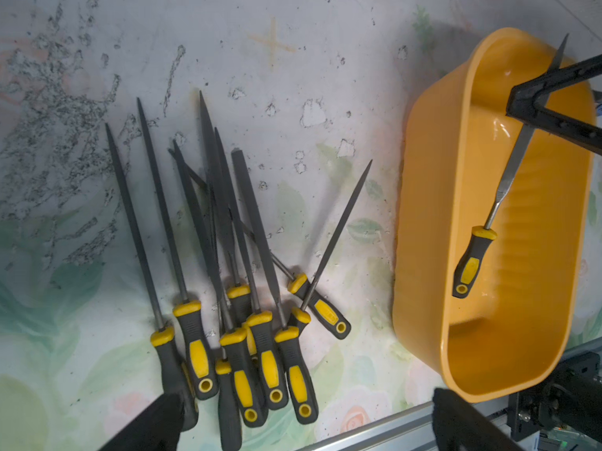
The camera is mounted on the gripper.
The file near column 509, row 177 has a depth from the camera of 20.0 cm.
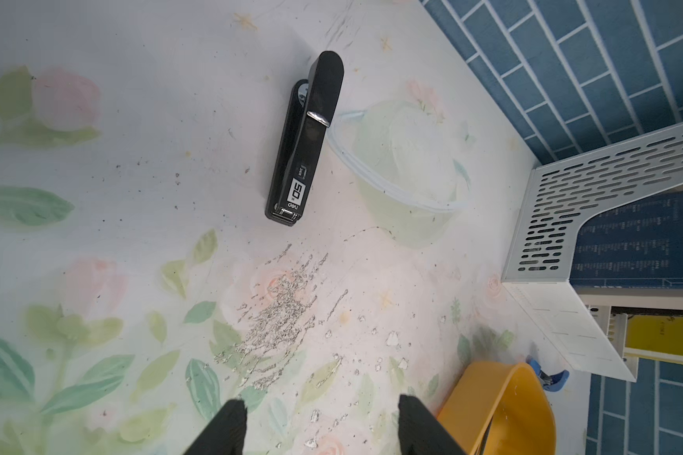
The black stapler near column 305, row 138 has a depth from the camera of 23.8 cm.
